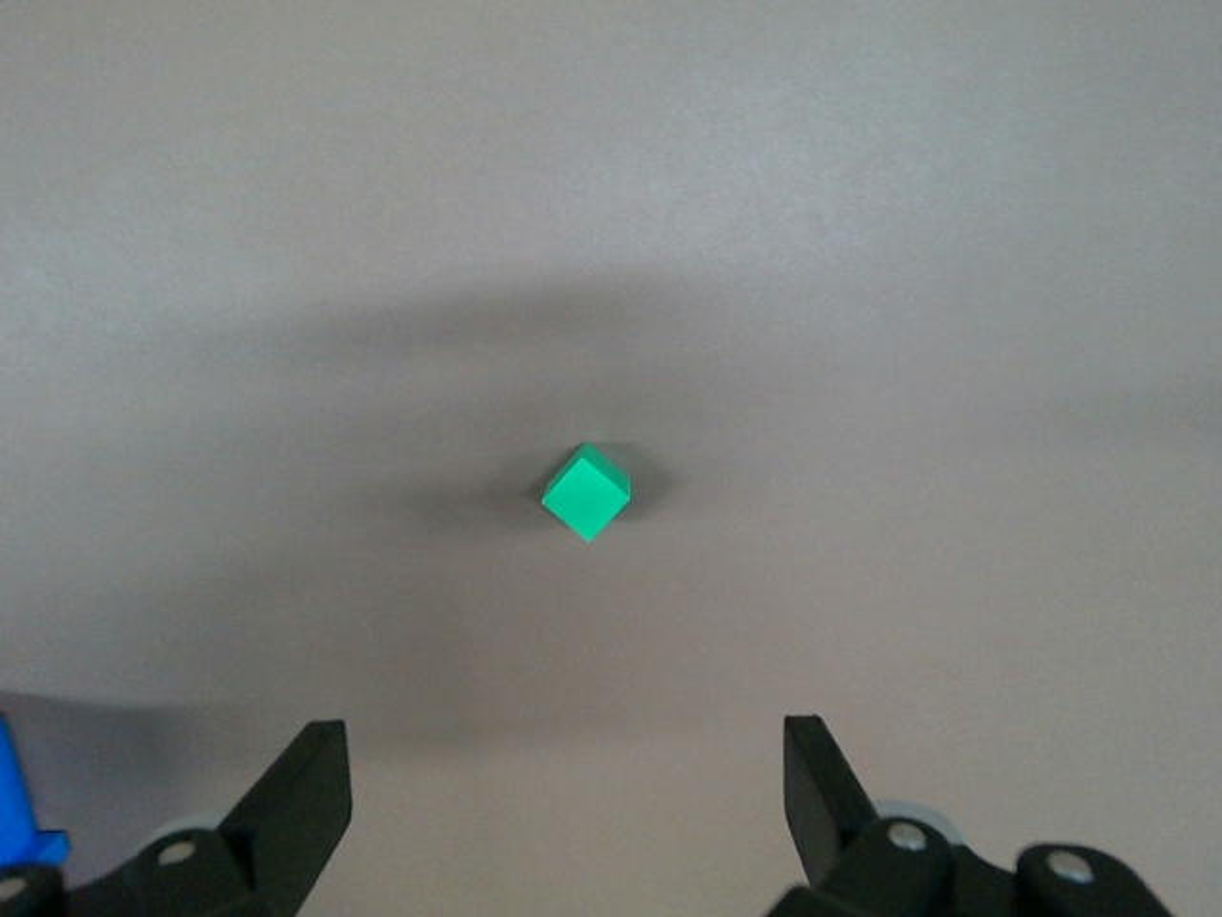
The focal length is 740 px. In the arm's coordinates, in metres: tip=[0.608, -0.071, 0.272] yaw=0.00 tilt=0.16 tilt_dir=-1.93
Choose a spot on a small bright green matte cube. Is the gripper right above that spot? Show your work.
Small bright green matte cube: pixel (587, 491)
Spot straight below the gripper: (617, 442)
Gap right in the image ≈ -0.015 m
Gap up in the image ≈ -0.020 m
Image right, in the arm's axes = (cos(yaw), sin(yaw)) = (cos(0.00), sin(0.00)) = (1.000, 0.000)
Image up, in the arm's axes = (-sin(yaw), cos(yaw)) = (0.000, 1.000)
Move = gap right × image right + gap up × image up = -0.015 × (1.000, 0.000) + (-0.020) × (0.000, 1.000) = (-0.015, -0.020) m
Target = tip + move = (0.608, -0.071) + (-0.015, -0.020) = (0.593, -0.091) m
Distance to move = √((-0.015)² + (-0.020)²) = 0.025 m
Lined up (within 0.02 m)? 0.025 ≥ 0.02, so no
